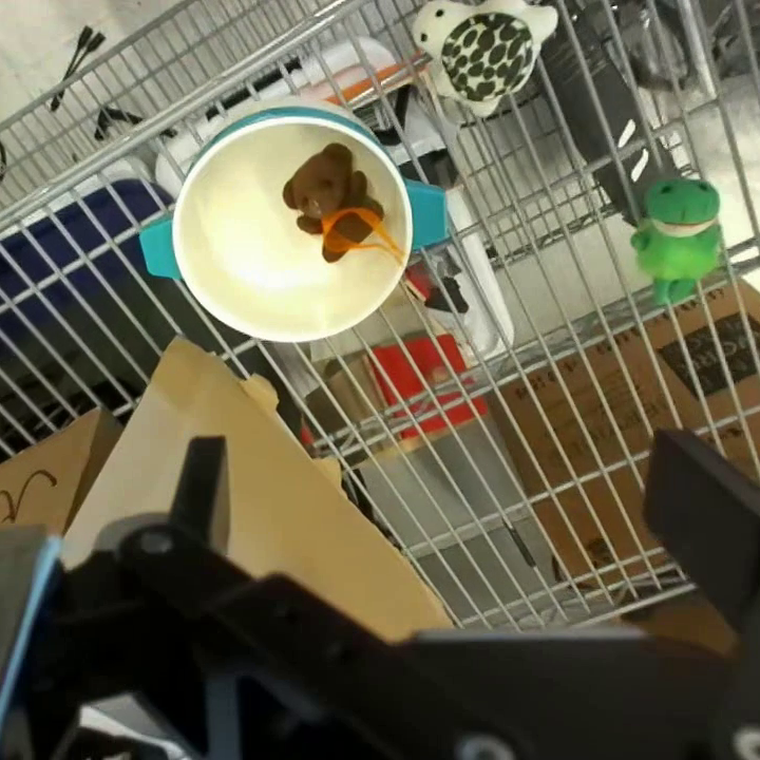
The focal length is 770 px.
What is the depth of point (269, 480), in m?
0.505
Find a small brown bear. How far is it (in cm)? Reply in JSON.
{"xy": [327, 189], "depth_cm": 41.5}
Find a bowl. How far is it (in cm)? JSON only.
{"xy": [234, 236], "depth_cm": 43.6}
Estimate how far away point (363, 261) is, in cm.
42.9
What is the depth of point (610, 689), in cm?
8.5
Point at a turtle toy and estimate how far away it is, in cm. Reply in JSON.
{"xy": [482, 58], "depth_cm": 38.3}
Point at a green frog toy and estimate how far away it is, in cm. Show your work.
Position in the image: (677, 236)
Opposite edges: (673, 180), (680, 301)
Size in pixels = sqrt((680 - 673)^2 + (301 - 180)^2) = 121 px
Physical size ≈ 7.2 cm
Depth = focal length * physical size / size in pixels = 770 * 7.2 / 121 = 45.8 cm
